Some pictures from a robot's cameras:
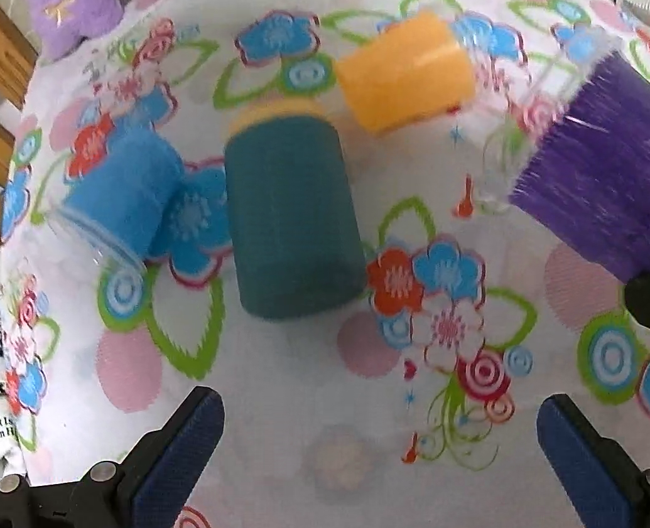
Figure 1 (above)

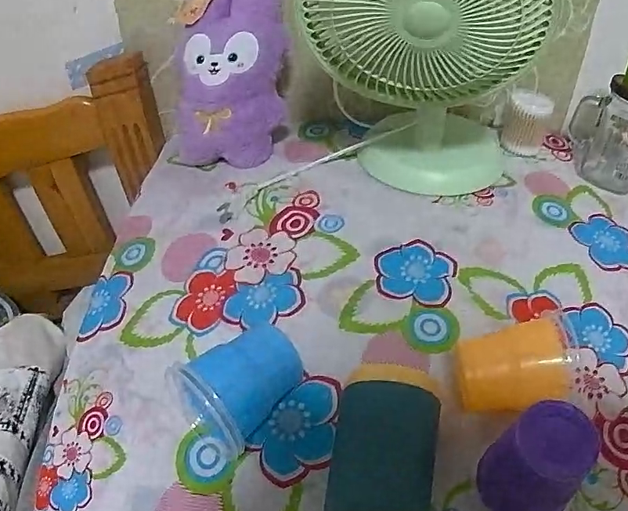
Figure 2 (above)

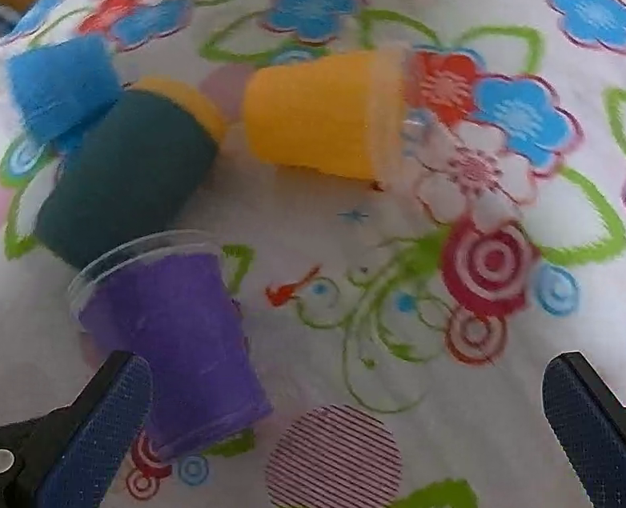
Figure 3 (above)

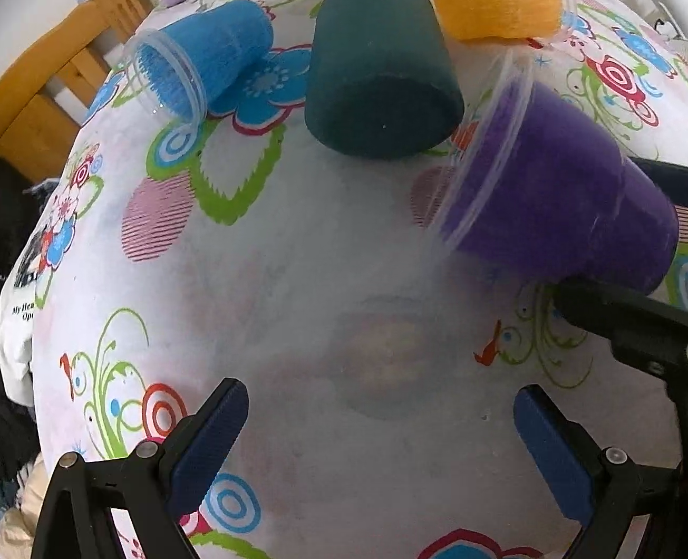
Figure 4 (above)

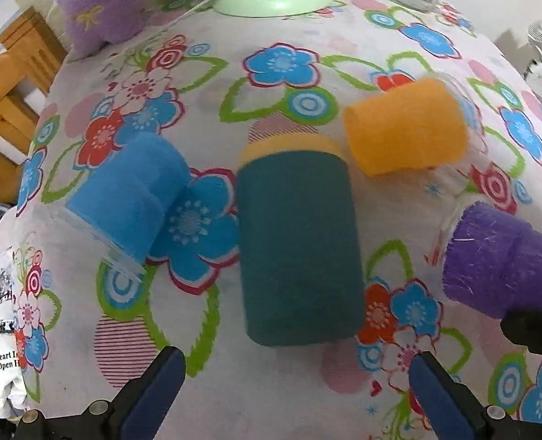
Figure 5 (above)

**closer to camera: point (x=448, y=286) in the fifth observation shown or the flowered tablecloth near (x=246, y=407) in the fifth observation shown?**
Point (x=448, y=286) in the fifth observation shown, by the look of it.

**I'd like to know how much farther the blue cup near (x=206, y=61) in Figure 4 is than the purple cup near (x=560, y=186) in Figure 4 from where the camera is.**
The blue cup near (x=206, y=61) in Figure 4 is farther by 74 mm.

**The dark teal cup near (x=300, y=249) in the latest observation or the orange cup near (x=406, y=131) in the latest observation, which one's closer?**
The dark teal cup is nearer.

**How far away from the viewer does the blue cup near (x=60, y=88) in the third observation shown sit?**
Maybe 278 mm.

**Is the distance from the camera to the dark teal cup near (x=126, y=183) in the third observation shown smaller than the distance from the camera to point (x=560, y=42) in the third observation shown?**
yes

